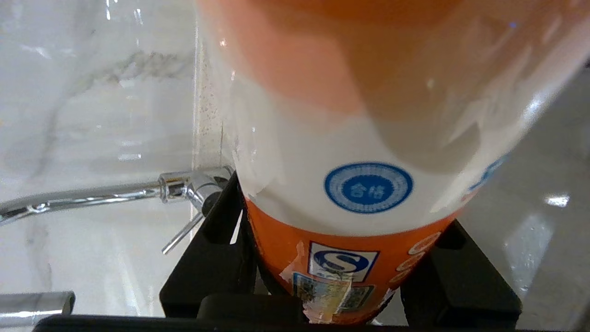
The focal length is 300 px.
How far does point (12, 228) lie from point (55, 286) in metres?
0.107

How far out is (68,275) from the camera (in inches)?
17.67

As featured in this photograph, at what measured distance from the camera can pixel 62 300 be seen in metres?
0.237

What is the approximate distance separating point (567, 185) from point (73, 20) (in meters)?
0.614

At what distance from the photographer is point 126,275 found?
0.505m

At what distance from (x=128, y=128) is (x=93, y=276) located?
0.806 ft

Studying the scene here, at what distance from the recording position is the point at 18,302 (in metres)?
0.226

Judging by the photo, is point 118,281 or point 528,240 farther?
point 118,281

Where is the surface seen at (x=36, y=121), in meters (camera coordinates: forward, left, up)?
(0.373, 0.327, 0.060)

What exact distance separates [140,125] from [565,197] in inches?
21.97

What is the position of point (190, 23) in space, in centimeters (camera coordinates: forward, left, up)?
(44.1, 15.7, 21.4)

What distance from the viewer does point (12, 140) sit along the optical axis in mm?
366

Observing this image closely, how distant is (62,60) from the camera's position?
0.369 metres

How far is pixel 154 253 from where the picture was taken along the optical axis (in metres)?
0.527

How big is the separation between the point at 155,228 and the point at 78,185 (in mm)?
137

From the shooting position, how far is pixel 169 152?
0.484m

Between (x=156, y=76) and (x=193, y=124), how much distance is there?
9.0 centimetres

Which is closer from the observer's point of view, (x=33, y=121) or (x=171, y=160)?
(x=33, y=121)

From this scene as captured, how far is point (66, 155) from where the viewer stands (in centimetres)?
40.3

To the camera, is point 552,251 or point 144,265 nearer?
point 552,251

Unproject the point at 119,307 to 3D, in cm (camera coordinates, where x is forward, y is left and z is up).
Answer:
(51.4, 30.7, -24.1)
